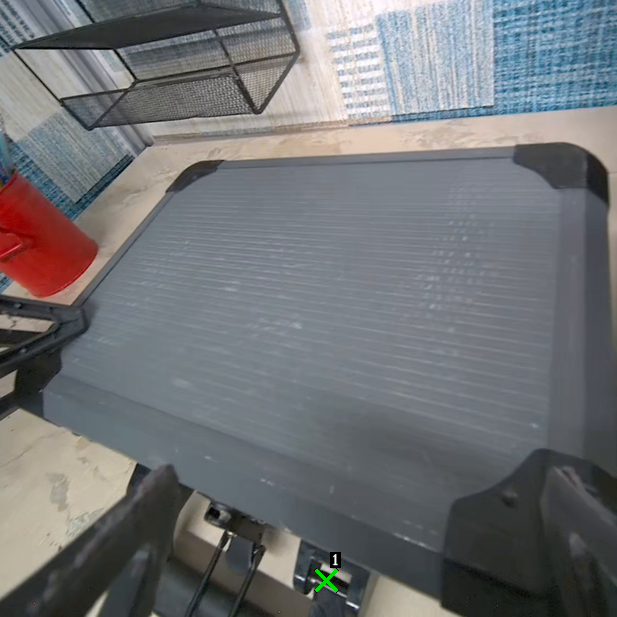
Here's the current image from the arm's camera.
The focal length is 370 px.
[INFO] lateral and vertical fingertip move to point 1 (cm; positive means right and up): -2, -11
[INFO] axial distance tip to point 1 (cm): 4
